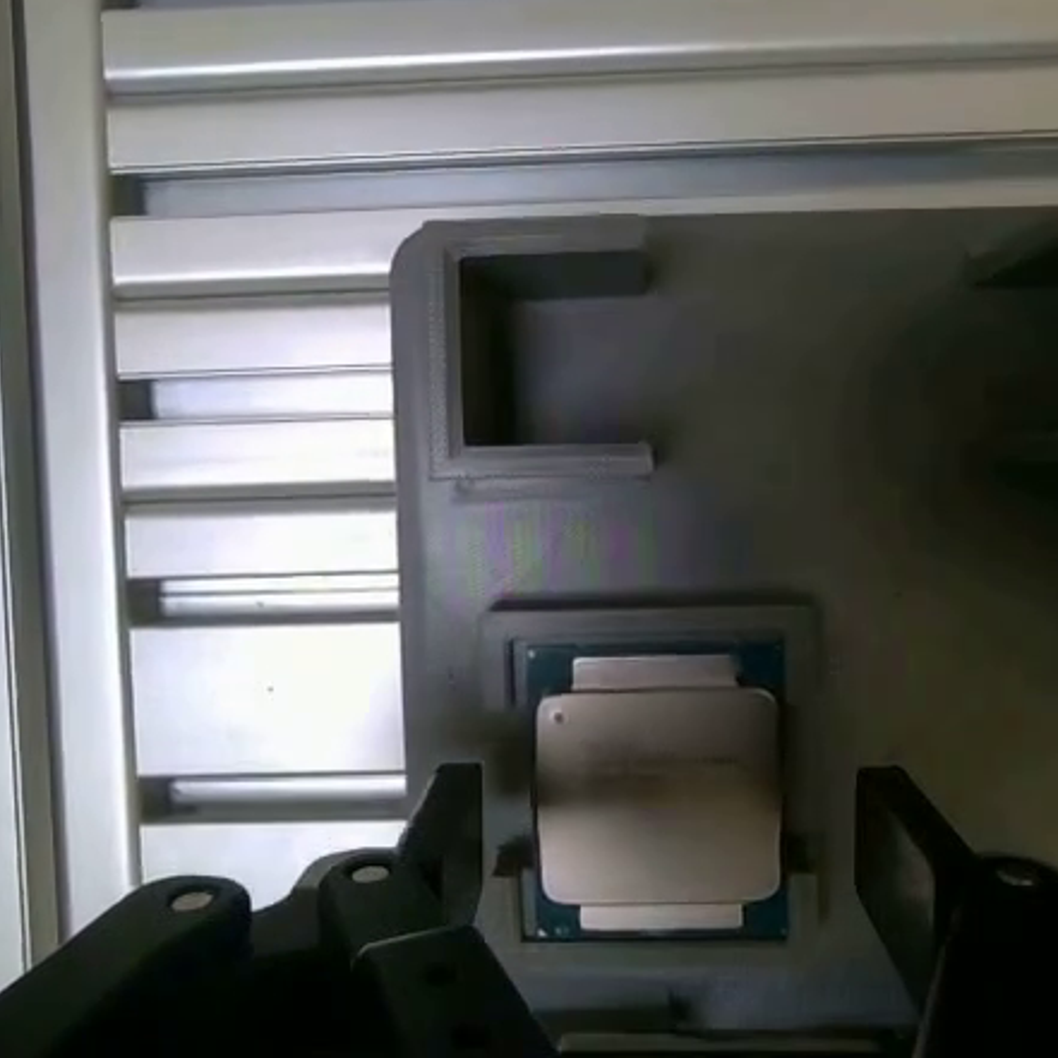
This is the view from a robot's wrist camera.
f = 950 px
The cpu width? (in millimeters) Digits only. 43
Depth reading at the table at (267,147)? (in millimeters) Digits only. 180
